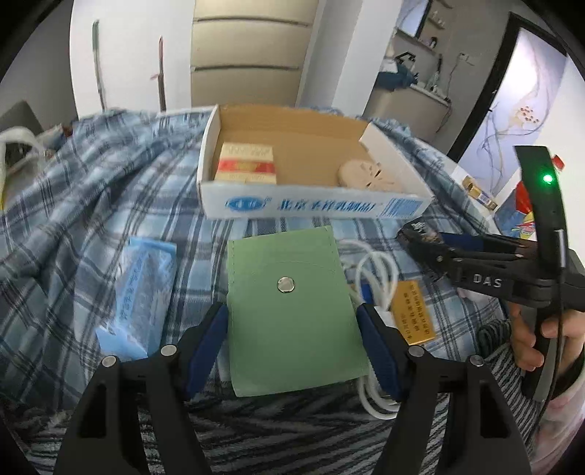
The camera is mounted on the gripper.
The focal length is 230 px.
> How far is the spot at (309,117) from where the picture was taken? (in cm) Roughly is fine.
That's 29 centimeters.
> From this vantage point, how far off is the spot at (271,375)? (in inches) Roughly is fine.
That's 4 inches.
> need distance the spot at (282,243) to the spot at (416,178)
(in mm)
Around 201 millimeters, point to point.
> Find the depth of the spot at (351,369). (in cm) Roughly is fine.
Approximately 10 centimeters.
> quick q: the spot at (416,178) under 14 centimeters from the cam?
No.
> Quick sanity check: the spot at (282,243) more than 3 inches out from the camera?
Yes.
